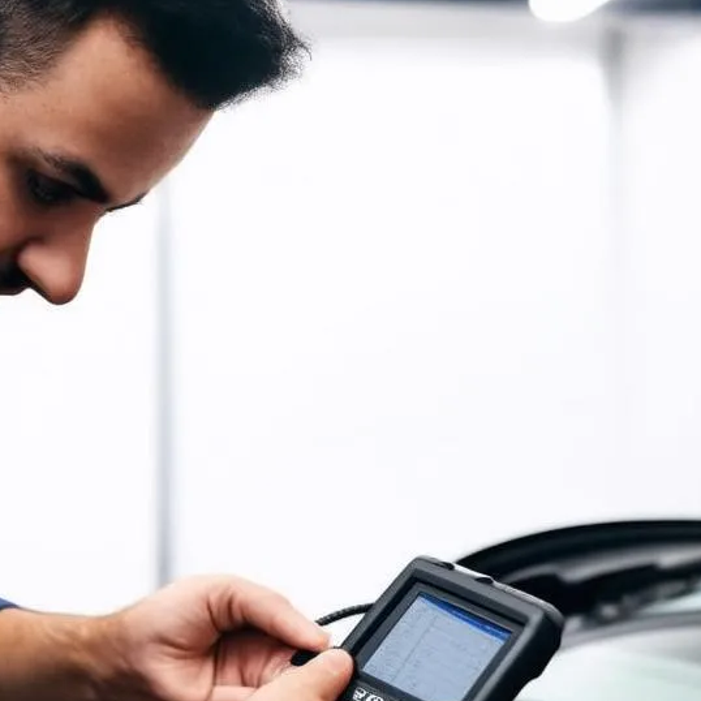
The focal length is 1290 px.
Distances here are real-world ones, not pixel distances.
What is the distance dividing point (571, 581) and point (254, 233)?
2.13 m

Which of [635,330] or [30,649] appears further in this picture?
[635,330]

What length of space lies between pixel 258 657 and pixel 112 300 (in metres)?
2.22

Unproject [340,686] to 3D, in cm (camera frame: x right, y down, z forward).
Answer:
(-1, 24, 91)

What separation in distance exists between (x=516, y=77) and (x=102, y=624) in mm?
3063

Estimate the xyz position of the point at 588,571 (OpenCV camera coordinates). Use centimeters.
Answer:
(29, 27, 160)

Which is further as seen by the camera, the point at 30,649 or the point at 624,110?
the point at 624,110

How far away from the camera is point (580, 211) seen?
3997 mm

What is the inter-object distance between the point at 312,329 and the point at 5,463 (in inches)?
37.0

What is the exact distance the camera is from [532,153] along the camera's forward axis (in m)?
3.96

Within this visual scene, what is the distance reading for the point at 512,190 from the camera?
3.92m

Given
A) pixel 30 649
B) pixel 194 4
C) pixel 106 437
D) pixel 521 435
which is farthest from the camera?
pixel 521 435

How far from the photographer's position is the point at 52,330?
3.22 metres

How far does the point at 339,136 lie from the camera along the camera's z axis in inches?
147

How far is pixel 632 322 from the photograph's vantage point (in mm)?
4034

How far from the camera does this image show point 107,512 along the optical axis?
3.24 m

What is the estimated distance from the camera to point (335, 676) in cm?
90

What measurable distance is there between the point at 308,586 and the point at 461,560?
215 cm

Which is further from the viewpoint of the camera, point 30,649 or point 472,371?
point 472,371

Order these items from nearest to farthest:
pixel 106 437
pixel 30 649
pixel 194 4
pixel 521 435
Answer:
pixel 194 4
pixel 30 649
pixel 106 437
pixel 521 435

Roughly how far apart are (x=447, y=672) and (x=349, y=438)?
8.82 ft

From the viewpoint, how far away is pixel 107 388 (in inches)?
129

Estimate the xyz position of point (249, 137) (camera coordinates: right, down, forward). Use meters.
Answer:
(-0.28, -0.59, 3.61)
